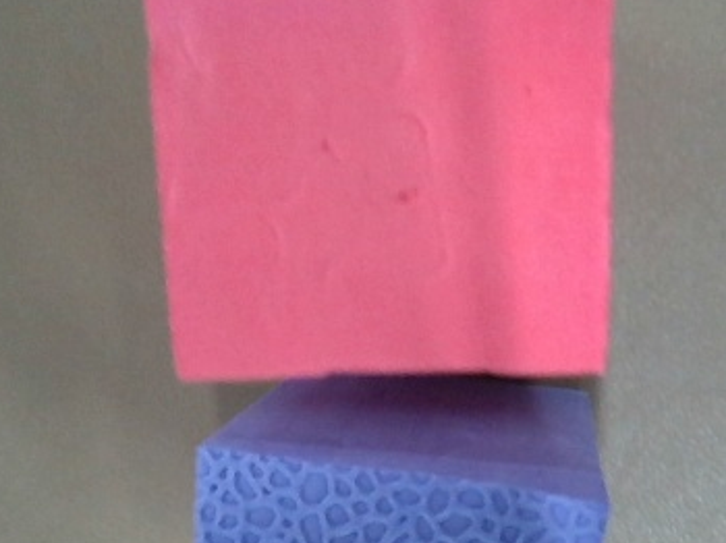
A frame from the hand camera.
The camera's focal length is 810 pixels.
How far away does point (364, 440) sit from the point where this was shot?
4.8in.
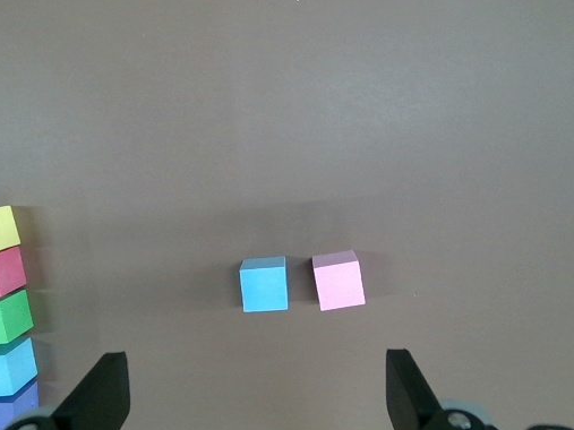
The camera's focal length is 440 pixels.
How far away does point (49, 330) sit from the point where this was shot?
26.7in.
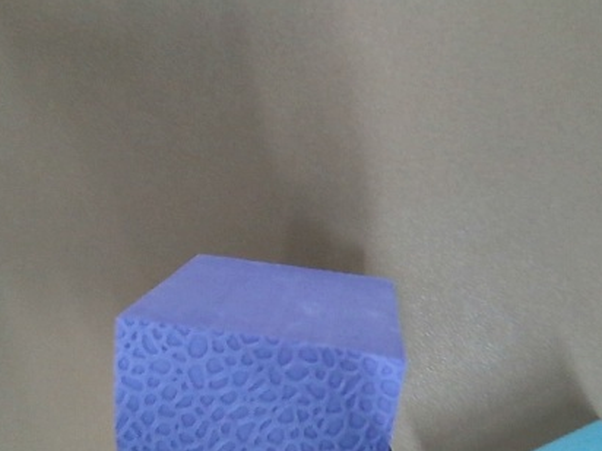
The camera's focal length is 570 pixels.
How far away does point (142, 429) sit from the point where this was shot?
4.6in.
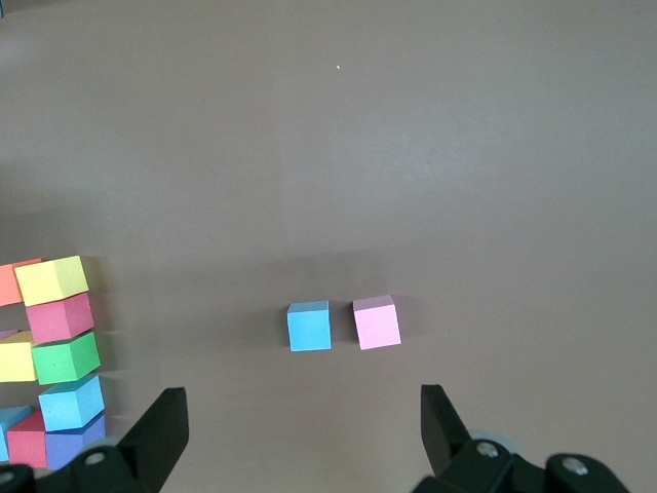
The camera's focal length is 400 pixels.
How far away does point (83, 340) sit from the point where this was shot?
24.9in.
